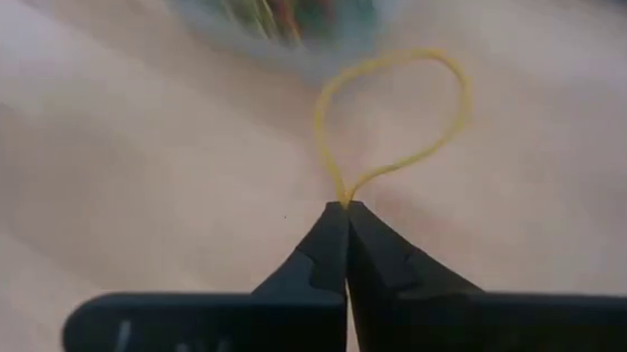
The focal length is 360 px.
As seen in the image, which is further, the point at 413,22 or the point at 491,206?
the point at 413,22

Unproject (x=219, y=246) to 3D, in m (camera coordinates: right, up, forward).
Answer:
(-0.078, -0.058, 0.298)

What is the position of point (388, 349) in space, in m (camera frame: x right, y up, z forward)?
(0.014, -0.032, 0.067)

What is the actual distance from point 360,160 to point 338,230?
22.2cm

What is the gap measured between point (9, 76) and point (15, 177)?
10.1 cm

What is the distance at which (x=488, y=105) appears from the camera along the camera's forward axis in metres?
0.312

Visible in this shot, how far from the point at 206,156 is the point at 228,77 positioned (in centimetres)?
7.5

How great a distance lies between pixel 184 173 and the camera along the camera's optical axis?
1.017 feet

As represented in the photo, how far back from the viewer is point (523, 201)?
29.7 cm

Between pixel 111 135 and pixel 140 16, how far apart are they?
0.395ft

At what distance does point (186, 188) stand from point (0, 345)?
0.641 feet

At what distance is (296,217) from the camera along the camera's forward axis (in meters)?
0.300

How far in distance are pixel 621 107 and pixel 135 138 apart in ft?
1.374

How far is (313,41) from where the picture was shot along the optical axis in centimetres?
32.3

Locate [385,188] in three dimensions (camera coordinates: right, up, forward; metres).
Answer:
(0.060, -0.010, 0.302)

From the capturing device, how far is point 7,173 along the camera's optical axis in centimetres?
31.4

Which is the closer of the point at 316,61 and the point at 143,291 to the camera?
the point at 143,291

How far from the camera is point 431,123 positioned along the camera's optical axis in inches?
12.25

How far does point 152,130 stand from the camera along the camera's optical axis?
318mm

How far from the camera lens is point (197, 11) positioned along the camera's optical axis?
1.094 ft
